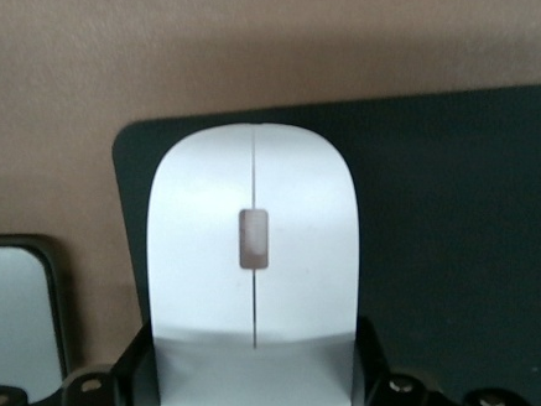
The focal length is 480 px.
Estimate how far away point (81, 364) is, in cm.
17.6
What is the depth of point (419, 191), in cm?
16.5
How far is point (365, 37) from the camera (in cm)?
15.4
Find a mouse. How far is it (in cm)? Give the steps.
Pixel: (253, 219)
Endpoints: (149, 295), (357, 295)
Apparent span = 357 − 149 = 208 px
Real span ≈ 5.7 cm
Distance from the camera = focal length × real span ÷ apparent span = 480 × 5.7 ÷ 208 = 13.2 cm
